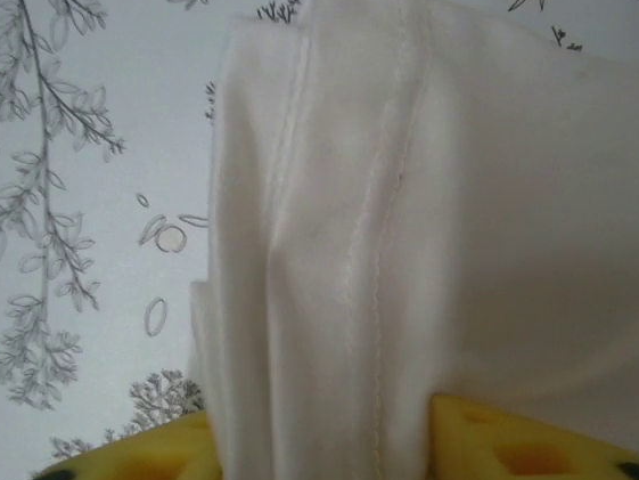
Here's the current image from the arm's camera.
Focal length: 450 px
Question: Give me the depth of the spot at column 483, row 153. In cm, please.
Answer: 8.6

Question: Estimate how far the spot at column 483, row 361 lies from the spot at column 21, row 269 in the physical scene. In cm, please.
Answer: 9.5

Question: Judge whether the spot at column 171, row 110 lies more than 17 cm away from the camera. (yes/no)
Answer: No.

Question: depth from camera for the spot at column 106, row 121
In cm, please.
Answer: 9.3

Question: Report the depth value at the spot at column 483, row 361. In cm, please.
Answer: 8.6

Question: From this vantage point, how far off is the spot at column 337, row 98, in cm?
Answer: 8.3

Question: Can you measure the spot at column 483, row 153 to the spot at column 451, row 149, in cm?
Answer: 0.7

